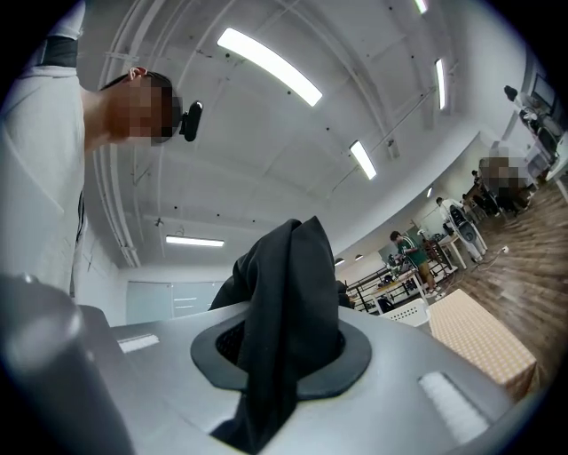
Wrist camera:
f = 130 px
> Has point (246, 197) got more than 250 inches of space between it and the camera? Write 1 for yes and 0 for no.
0
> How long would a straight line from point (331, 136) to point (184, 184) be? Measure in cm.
Close to 317.1 centimeters.
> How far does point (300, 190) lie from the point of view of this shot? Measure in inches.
Somewhere near 137.6 inches.
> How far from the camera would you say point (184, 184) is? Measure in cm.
Point (184, 184) sits about 224.8 centimeters away.
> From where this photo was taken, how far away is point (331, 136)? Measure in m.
It's about 2.380 meters away.
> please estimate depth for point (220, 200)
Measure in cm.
291.5 centimeters from the camera.
